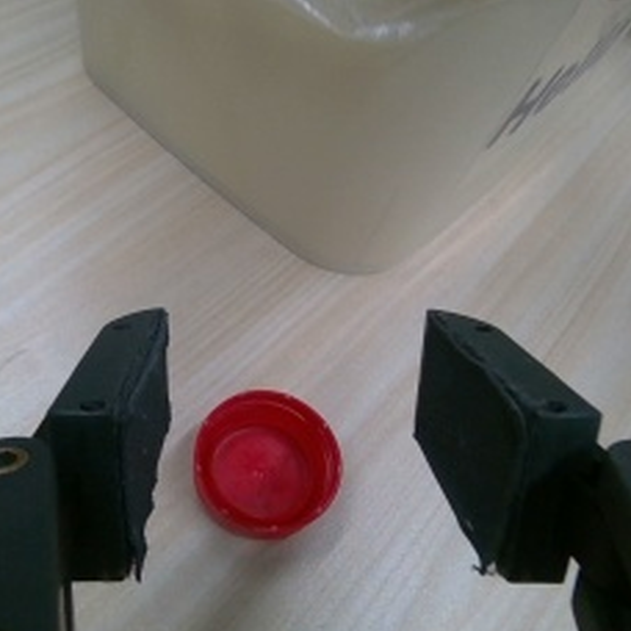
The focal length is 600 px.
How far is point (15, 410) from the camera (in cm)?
14.3
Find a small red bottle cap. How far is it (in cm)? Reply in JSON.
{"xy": [269, 469], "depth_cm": 14.1}
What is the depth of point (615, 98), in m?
0.26
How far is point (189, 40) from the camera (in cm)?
15.6
